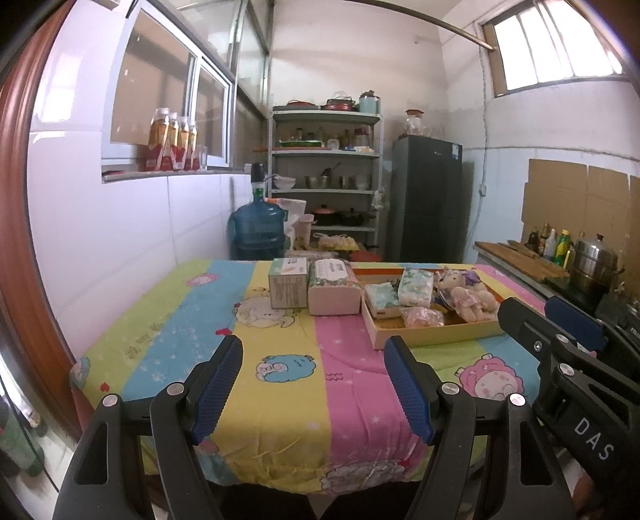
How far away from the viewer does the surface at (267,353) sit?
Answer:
Roughly 321 mm.
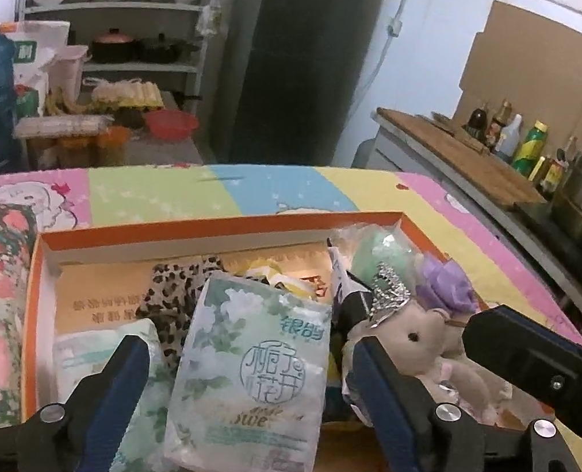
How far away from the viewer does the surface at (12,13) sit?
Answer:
Roughly 1022 mm.
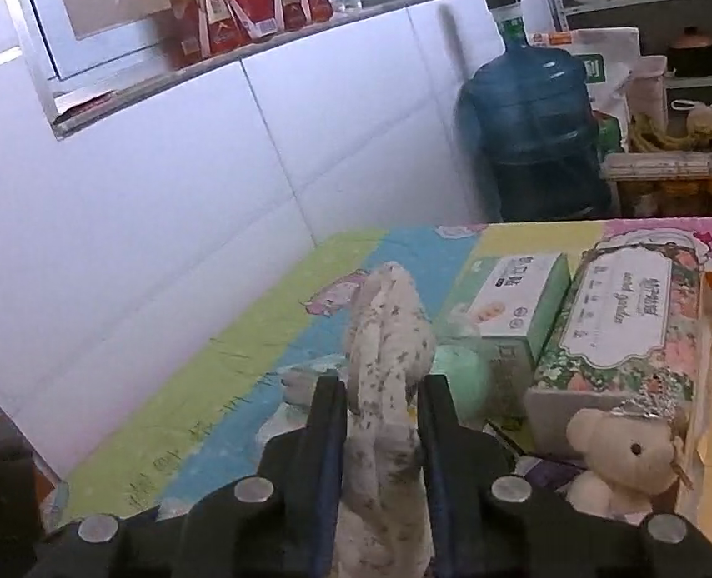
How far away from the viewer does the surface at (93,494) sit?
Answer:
Roughly 370 mm.
